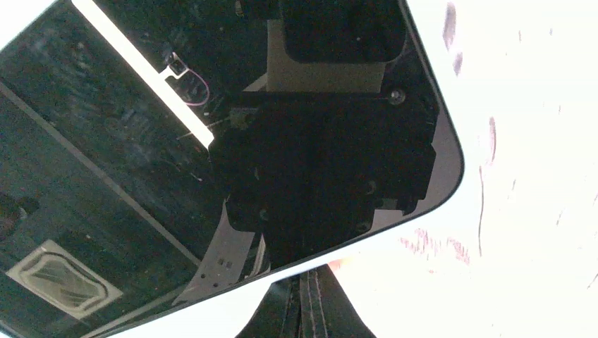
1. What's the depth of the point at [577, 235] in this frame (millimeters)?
82
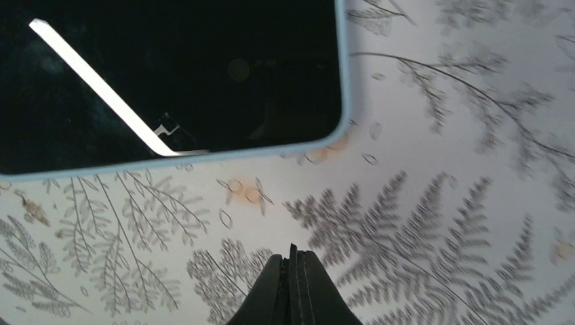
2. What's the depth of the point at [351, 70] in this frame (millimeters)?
116
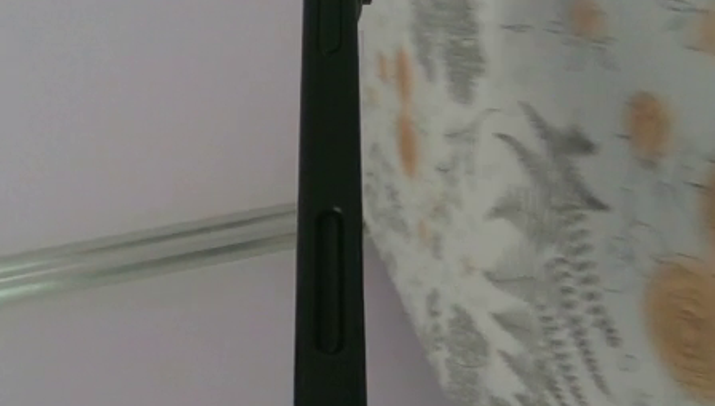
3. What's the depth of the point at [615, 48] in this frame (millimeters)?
202
